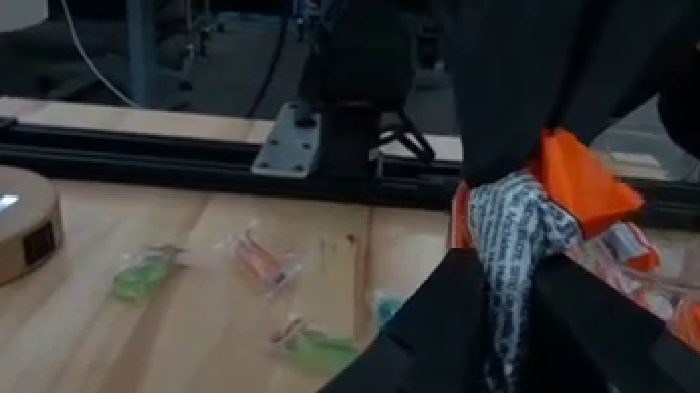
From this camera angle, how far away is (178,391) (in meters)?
0.384

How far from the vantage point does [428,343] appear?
0.234 feet

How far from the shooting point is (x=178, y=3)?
328.3 cm

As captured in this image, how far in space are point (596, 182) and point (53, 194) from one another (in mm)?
486

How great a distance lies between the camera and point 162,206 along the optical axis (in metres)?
0.572

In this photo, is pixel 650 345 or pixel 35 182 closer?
pixel 650 345

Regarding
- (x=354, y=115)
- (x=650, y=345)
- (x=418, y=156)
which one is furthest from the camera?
(x=418, y=156)

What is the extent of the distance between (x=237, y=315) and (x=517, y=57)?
14.29 inches

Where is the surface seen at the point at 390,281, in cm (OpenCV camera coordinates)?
(3.1, 6.3, 48.9)

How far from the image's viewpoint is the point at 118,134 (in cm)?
66.3

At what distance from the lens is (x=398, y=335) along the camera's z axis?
74 mm

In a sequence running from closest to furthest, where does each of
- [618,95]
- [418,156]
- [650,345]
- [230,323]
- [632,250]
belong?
1. [650,345]
2. [618,95]
3. [230,323]
4. [632,250]
5. [418,156]

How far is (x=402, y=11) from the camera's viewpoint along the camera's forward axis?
0.517 meters

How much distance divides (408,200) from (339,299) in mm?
153

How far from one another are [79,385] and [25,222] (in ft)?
0.480

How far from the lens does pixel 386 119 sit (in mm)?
585

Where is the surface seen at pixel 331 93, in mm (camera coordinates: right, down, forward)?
(-14, -86, 545)

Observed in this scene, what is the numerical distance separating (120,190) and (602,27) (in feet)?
1.758

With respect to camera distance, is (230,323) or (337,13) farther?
(337,13)

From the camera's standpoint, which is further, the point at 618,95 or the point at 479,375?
the point at 618,95

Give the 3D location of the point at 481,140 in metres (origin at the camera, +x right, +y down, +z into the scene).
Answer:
(0.024, -0.010, 0.116)

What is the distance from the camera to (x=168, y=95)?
9.971 feet

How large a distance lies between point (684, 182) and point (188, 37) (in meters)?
3.204
